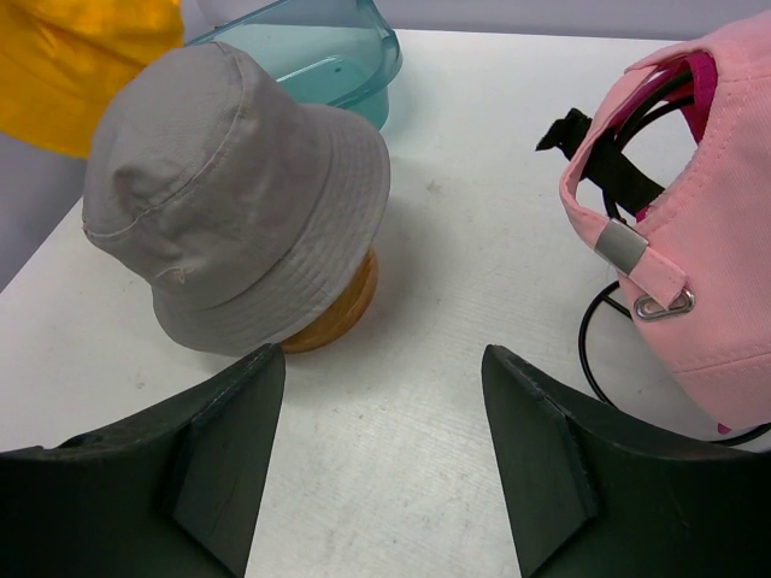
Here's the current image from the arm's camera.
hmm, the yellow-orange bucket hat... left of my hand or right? left
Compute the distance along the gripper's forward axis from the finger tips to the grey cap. roughly 14.7 centimetres
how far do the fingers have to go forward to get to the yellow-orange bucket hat roughly 31.1 centimetres
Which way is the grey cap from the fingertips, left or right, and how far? left by 8.5 centimetres
